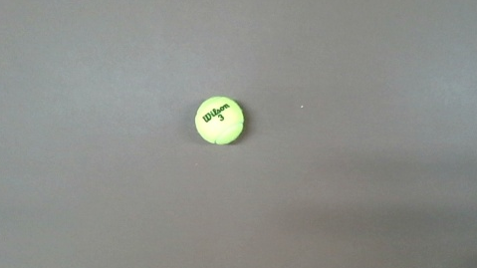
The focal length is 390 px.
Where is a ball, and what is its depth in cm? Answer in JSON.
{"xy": [220, 115], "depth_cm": 52.8}
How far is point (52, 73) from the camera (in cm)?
59.6
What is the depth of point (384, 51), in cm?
56.5
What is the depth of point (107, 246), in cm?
61.9
